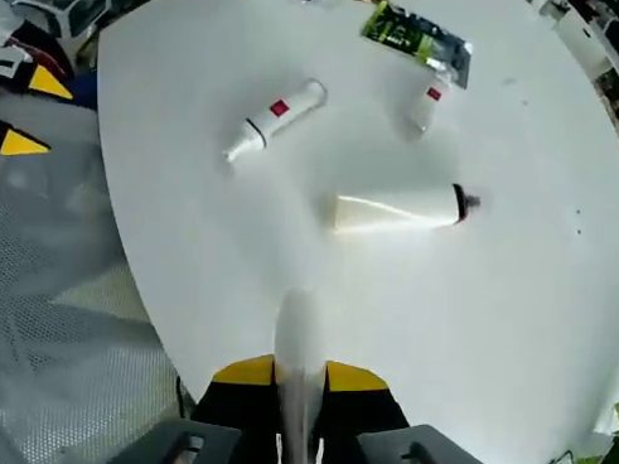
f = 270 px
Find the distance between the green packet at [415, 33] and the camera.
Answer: 28.1 cm.
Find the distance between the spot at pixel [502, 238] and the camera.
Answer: 25.5 cm.
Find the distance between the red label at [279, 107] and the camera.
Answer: 22.5 cm.
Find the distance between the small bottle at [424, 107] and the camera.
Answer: 24.0 cm.
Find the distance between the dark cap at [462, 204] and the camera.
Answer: 21.5 cm.
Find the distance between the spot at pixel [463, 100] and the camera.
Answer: 27.4 cm.
